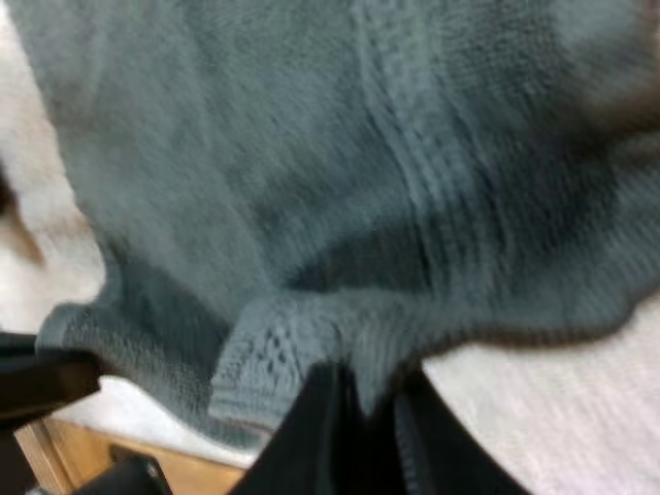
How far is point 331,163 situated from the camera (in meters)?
0.15

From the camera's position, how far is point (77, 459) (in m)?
0.59

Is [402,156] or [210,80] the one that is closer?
[402,156]

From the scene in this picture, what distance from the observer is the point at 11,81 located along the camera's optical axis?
0.35 meters

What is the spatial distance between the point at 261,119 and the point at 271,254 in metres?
0.04

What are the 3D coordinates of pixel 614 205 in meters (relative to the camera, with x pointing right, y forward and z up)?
(0.051, 0.116, 0.009)

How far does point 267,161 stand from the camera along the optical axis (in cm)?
16.7

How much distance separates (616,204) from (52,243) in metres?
0.38

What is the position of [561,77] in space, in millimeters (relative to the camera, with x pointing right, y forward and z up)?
(38, 108, 31)

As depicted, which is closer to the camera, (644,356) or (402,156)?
(402,156)

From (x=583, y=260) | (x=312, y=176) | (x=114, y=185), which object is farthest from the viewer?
(x=114, y=185)

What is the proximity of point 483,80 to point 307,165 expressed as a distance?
5.3 centimetres

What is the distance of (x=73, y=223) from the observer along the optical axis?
1.219ft

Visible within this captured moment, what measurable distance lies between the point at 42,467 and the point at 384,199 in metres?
0.63

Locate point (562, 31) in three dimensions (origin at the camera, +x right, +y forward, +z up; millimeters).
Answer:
(37, 105, 38)

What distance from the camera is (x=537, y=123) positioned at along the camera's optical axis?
0.378 ft

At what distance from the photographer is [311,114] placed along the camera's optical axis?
0.15m

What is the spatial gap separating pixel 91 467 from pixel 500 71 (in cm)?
56.6

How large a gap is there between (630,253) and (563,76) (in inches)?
1.36

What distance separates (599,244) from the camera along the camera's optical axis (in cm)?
11.9

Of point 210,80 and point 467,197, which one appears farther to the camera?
point 210,80

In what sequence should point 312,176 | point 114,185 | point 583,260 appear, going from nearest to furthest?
1. point 583,260
2. point 312,176
3. point 114,185

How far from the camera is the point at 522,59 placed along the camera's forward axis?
11.1 cm
